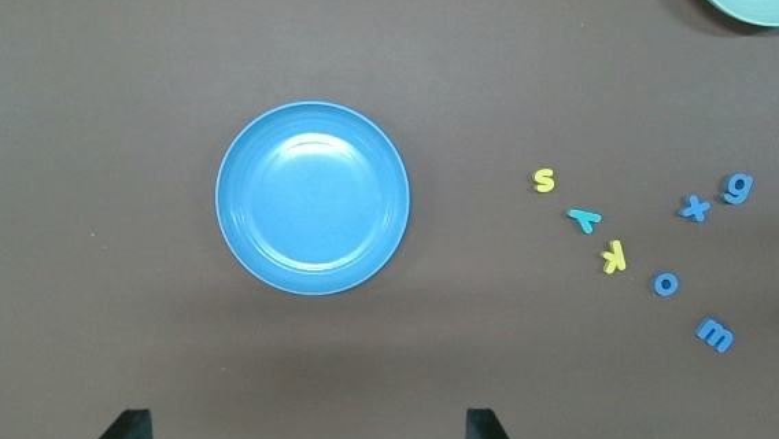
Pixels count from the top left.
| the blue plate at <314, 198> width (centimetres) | 19.9 |
